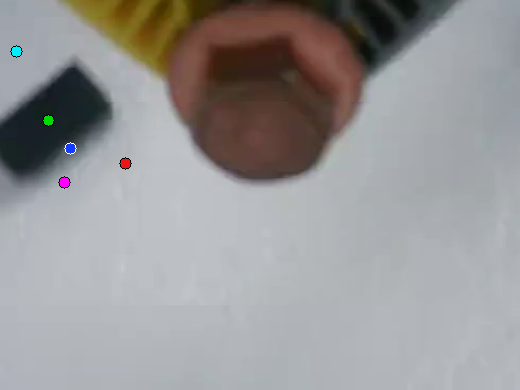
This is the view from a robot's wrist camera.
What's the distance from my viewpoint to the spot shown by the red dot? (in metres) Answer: roughly 0.288 m
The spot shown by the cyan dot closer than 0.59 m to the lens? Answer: yep
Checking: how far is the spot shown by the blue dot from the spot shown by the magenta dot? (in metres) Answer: roughly 0.020 m
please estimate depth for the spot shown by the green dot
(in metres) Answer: roughly 0.268 m
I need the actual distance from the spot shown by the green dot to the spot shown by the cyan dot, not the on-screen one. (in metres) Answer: roughly 0.053 m
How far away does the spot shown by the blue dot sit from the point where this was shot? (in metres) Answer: roughly 0.282 m
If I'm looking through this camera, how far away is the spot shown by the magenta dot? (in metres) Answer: roughly 0.283 m
